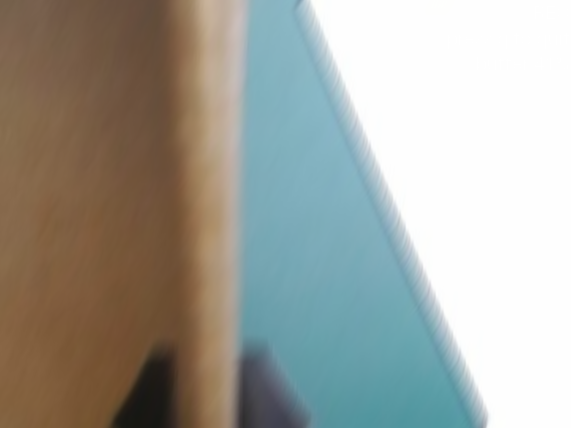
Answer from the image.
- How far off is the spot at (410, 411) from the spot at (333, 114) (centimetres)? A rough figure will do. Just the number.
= 12
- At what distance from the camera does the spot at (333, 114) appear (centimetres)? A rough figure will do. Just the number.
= 31
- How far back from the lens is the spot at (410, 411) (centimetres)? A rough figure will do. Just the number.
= 31
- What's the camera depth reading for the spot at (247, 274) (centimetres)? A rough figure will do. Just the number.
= 30
